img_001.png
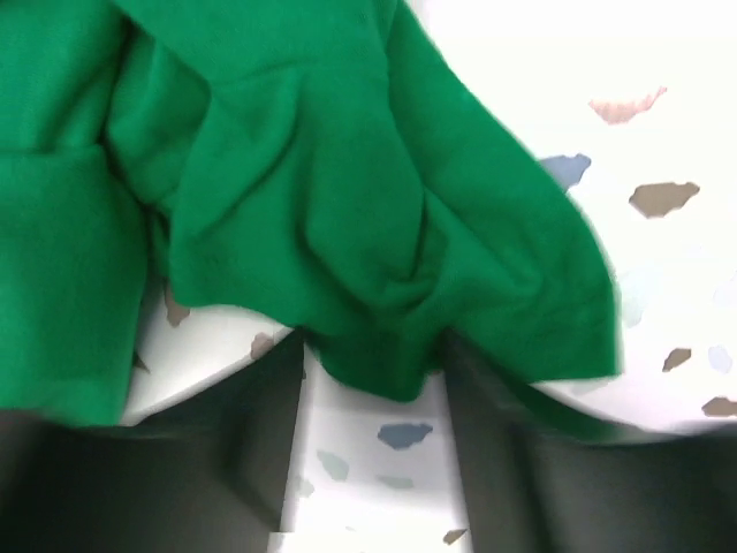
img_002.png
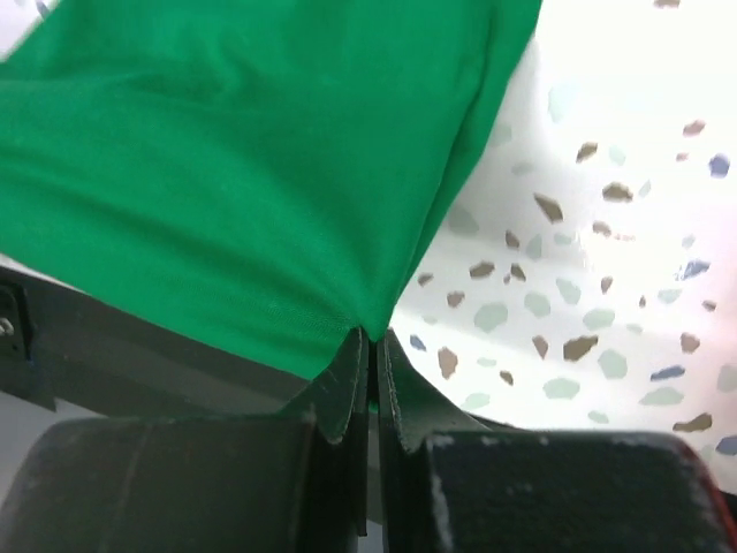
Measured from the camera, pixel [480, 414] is 27.9 centimeters away.
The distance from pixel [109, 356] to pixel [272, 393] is 14.4 centimeters.
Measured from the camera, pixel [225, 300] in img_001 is 13.4 centimeters away.
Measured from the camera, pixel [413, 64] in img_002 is 21.0 centimeters away.
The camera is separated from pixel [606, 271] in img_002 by 22.9 centimeters.
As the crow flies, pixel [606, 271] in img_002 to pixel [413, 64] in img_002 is 13.9 centimeters.
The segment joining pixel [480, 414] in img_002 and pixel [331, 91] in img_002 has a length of 20.3 centimeters.
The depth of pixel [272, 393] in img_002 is 31.8 centimeters.
